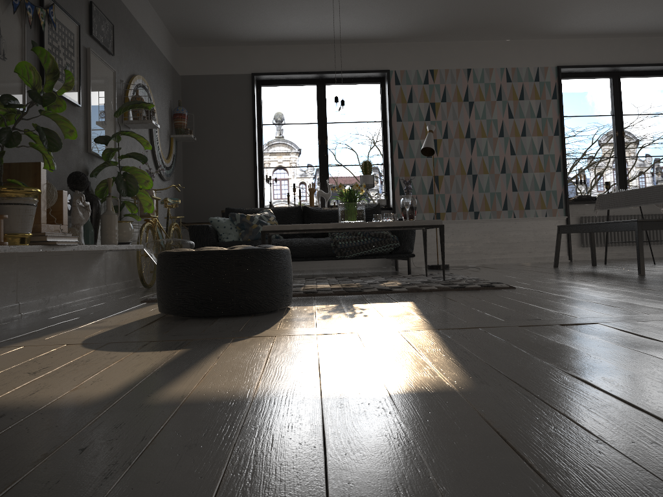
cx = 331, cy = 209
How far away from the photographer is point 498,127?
765 cm

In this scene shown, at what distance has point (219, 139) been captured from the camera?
24.6ft

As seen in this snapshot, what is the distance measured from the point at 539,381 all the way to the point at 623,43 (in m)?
7.76

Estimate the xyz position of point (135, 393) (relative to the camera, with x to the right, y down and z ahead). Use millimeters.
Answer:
(-479, 451, 1401)

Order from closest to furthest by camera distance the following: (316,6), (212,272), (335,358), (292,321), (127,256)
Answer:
(335,358) → (292,321) → (212,272) → (127,256) → (316,6)

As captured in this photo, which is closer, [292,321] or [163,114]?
[292,321]

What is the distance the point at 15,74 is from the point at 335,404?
292 centimetres

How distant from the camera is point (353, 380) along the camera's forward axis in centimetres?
146

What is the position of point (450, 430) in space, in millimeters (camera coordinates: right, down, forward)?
(219, 406, 1054)

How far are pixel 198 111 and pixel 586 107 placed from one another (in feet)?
124

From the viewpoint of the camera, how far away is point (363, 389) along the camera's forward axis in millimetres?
1367

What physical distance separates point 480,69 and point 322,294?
16.4ft

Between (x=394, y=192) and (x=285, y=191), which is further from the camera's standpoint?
(x=285, y=191)

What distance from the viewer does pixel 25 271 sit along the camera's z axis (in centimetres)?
331

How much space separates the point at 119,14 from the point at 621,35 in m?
6.35

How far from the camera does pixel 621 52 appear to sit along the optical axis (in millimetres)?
7768

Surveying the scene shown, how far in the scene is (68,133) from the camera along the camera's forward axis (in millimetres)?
2974

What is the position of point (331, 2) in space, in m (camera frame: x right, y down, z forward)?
(0.00, -2.28, 6.31)

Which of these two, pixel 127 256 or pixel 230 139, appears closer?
pixel 127 256

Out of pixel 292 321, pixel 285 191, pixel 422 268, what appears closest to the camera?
pixel 292 321

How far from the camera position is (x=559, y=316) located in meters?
2.47

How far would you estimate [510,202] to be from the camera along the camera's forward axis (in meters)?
7.59

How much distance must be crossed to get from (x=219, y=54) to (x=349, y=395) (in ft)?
22.6
